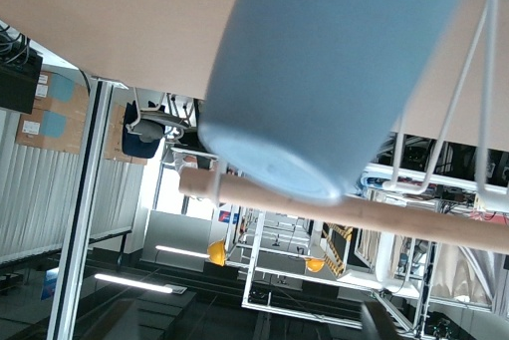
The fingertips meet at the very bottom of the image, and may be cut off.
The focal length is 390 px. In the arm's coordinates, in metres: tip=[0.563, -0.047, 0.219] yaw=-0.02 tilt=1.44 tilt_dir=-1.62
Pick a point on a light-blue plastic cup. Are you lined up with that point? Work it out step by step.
Light-blue plastic cup: at (336, 55)
Spot straight below the gripper: above the picture
Error right in the picture ≈ 0.010 m
Error up in the picture ≈ 0.057 m (as if seen from straight overhead; perspective puts the point's pixel below the landing spot)
Picture right, in the arm's axes = (cos(yaw), sin(yaw)) = (cos(-0.02), sin(-0.02)) = (1.000, -0.020)
Picture up, in the arm's axes = (-sin(yaw), cos(yaw)) = (0.020, 1.000)
Move = error right · picture right + error up · picture up = 0.010 · (1.000, -0.020) + 0.057 · (0.020, 1.000) = (0.011, 0.057) m
Target = tip + move = (0.563, -0.047) + (0.011, 0.057) = (0.574, 0.010) m
Distance to move = √(0.011² + 0.057²) = 0.058 m
Lined up (within 0.02 m)? 0.058 ≥ 0.02, so no
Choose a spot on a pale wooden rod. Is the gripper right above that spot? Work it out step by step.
Pale wooden rod: at (389, 215)
Spot straight below the gripper: above the picture
Error right in the picture ≈ 0.053 m
Error up in the picture ≈ -0.010 m
Picture right, in the arm's axes = (cos(yaw), sin(yaw)) = (cos(-0.02), sin(-0.02)) = (1.000, -0.020)
Picture up, in the arm's axes = (-sin(yaw), cos(yaw)) = (0.020, 1.000)
Move = error right · picture right + error up · picture up = 0.053 · (1.000, -0.020) + (-0.010) · (0.020, 1.000) = (0.053, -0.011) m
Target = tip + move = (0.563, -0.047) + (0.053, -0.011) = (0.616, -0.058) m
Distance to move = √(0.053² + (-0.011)²) = 0.054 m
Lined up (within 0.02 m)? 0.054 ≥ 0.02, so no
